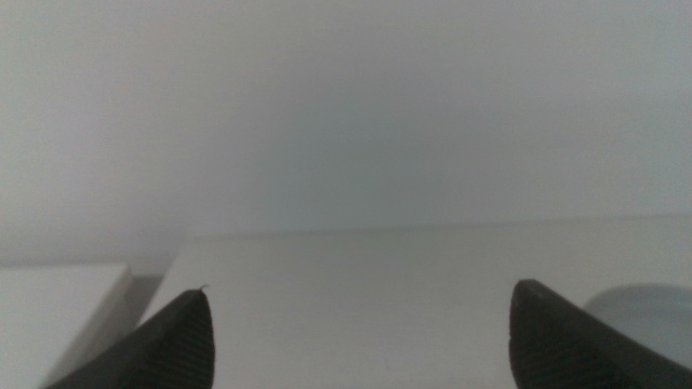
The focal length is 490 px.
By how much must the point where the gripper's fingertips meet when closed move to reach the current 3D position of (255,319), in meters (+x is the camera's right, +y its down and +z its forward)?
(-0.105, 0.101, 0.399)

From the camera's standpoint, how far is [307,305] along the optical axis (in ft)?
1.76

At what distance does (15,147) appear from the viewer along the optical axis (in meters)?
0.62

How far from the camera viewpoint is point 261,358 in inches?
18.23

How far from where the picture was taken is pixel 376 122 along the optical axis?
0.62 meters

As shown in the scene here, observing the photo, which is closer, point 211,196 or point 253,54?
point 253,54

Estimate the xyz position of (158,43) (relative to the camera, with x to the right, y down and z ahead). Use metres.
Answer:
(-0.224, -0.179, 0.572)

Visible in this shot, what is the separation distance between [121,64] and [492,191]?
49.3 cm

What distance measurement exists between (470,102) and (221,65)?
30.7cm

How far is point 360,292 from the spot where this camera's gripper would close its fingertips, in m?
0.44

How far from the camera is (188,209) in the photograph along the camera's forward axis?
0.66 m

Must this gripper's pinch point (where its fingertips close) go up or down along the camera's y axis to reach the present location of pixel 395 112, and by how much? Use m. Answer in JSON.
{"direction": "up", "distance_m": 0.134}

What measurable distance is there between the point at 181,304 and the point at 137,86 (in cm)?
55.7

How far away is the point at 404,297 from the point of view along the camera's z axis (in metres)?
0.54

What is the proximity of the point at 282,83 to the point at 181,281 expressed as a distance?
0.27 m

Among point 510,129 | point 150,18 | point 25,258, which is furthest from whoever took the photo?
point 25,258

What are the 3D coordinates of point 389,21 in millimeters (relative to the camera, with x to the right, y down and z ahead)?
(44, -203, 566)

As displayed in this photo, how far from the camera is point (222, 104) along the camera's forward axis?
23.72 inches

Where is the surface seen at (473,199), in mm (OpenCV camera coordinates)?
(166, 3, 667)

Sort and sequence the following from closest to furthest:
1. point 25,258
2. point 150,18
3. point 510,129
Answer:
point 150,18
point 510,129
point 25,258

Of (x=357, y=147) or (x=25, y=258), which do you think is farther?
(x=25, y=258)

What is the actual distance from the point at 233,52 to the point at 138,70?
0.377 feet

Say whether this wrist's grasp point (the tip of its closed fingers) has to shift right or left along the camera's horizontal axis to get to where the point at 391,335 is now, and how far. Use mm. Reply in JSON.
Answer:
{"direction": "right", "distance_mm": 36}

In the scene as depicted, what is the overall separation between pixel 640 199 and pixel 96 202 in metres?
0.74

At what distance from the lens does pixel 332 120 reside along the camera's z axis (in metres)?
0.61

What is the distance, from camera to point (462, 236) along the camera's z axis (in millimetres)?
653
